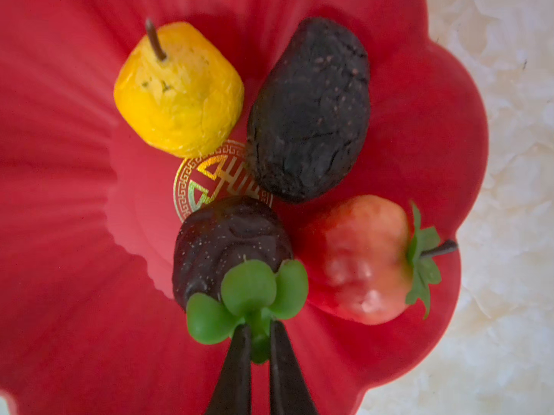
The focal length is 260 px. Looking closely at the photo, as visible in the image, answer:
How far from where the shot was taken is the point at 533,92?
0.640 ft

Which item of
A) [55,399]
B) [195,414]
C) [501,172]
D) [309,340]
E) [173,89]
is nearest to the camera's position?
[173,89]

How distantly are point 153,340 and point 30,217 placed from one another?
8.6cm

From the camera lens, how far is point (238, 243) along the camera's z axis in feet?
0.345

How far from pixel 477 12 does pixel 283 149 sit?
175 millimetres

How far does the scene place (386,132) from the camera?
0.145 meters

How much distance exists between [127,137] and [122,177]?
0.069 feet

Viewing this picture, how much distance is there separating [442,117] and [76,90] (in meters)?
0.177

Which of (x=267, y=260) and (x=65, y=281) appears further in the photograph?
(x=65, y=281)

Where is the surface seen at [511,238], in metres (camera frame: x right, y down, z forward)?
(0.181, 0.022, 0.215)

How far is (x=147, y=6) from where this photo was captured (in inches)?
4.28

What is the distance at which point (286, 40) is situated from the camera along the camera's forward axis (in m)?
0.131

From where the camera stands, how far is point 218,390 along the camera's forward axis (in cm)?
6.8

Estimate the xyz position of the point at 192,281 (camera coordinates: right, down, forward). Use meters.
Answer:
(-0.034, 0.027, 0.103)

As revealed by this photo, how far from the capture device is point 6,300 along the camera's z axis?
109 millimetres

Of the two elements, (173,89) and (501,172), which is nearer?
(173,89)

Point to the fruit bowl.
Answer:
[20,171]

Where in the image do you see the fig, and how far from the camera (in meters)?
(228,242), 0.105 meters

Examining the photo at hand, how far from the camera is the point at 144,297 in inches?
5.91
